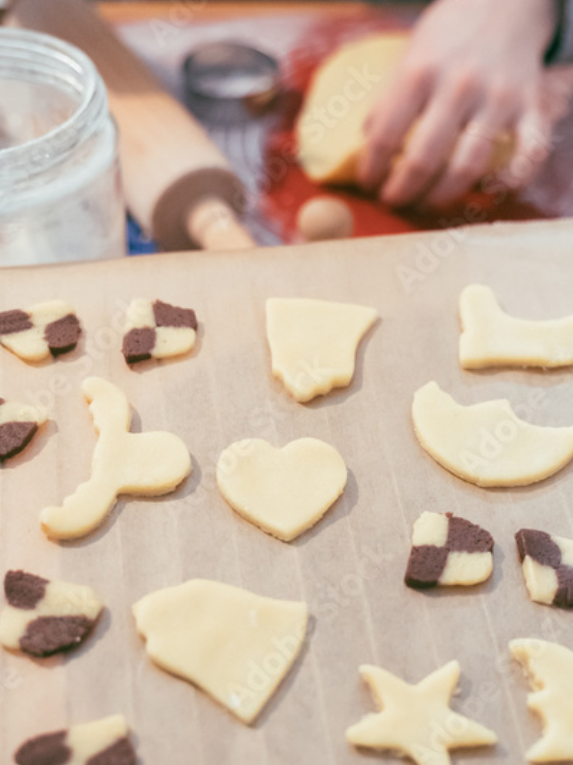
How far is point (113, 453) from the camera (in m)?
0.593
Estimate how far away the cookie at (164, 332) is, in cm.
64.9
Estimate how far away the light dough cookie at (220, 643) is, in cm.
53.5
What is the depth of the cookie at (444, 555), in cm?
56.9
